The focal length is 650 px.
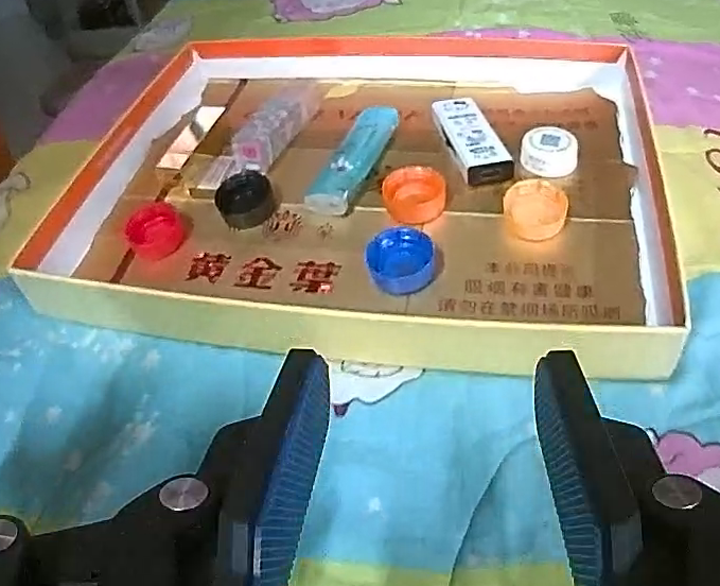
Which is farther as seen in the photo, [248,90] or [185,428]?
[248,90]

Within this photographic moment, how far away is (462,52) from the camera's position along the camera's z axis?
1.273 ft

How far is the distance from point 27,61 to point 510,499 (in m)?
2.487

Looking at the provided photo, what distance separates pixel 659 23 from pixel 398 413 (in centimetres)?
39.8

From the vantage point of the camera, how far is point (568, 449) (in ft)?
0.305

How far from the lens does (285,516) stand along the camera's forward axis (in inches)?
3.67

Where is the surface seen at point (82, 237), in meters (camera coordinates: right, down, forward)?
(-0.152, -0.026, 0.335)

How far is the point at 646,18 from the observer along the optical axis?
18.15 inches

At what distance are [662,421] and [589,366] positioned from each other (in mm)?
36

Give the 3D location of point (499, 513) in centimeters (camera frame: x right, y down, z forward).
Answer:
(4.6, 7.7, 21.4)

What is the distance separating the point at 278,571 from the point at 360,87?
1.216ft

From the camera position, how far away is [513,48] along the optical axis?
1.240 feet

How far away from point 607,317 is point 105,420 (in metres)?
0.216

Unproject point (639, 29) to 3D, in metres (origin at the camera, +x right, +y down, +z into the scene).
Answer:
(0.216, -0.202, 0.445)

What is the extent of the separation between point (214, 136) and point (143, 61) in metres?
0.161

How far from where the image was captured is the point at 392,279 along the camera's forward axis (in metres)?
0.279

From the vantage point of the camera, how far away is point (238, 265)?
1.024ft

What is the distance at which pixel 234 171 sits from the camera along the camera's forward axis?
0.359 m

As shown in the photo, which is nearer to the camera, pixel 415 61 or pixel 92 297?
pixel 92 297

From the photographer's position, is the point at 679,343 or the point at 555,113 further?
the point at 555,113

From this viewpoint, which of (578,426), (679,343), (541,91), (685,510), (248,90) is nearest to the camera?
(685,510)

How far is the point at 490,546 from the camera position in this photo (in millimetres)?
207

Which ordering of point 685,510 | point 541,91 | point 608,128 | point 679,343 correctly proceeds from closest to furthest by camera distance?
point 685,510, point 679,343, point 608,128, point 541,91
